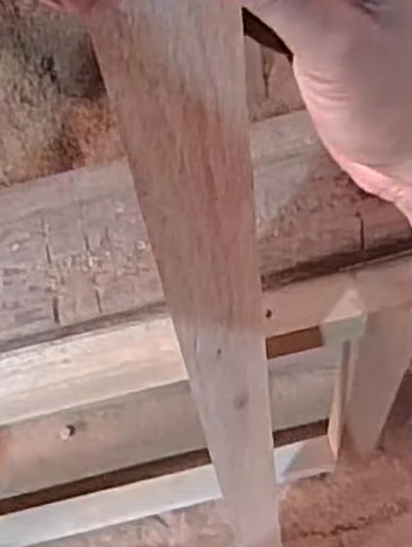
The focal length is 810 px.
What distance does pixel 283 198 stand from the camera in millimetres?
619

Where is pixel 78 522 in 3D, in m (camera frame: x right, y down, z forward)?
(-0.178, 0.349, 1.149)

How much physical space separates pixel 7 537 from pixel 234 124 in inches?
39.12

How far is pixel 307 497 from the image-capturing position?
1.299 m

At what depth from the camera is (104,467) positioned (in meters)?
1.326

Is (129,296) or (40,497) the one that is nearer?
(129,296)

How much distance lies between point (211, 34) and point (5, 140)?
3.108 ft

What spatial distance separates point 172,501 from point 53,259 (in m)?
0.696

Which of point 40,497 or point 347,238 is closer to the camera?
point 347,238

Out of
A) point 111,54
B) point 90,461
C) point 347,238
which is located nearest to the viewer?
point 111,54

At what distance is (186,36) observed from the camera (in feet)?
0.970

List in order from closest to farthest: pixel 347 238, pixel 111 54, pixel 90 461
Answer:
pixel 111 54 → pixel 347 238 → pixel 90 461

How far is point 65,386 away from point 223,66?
0.364 m

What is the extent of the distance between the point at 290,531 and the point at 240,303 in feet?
3.008

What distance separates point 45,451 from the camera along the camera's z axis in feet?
4.197

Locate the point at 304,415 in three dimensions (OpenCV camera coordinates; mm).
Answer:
(160, 232, 1336)

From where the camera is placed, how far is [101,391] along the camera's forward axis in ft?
2.037

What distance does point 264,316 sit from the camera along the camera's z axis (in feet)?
2.047

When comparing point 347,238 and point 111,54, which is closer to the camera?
point 111,54

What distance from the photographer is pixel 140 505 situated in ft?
3.944

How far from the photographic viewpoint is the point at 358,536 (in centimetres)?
129.6

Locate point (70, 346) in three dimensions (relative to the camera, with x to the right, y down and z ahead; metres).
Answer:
(-0.105, 0.057, 0.633)

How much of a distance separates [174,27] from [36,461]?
1.098m
